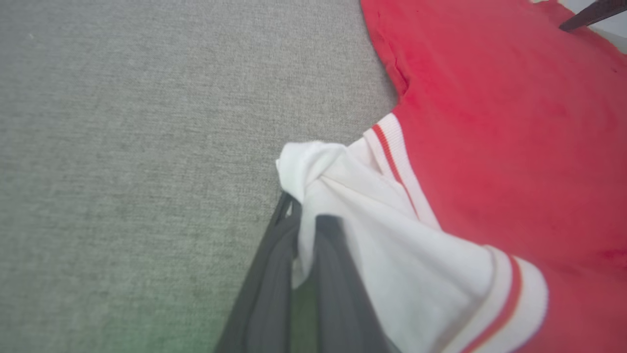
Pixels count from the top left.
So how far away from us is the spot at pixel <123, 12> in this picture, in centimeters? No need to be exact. 15 cm
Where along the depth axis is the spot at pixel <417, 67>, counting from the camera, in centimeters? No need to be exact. 16 cm
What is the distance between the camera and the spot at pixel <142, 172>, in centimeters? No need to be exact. 10 cm
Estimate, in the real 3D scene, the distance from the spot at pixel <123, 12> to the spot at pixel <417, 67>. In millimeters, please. 200 mm
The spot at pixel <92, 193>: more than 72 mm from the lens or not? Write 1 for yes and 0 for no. 1
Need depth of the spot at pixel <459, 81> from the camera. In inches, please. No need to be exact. 6 in
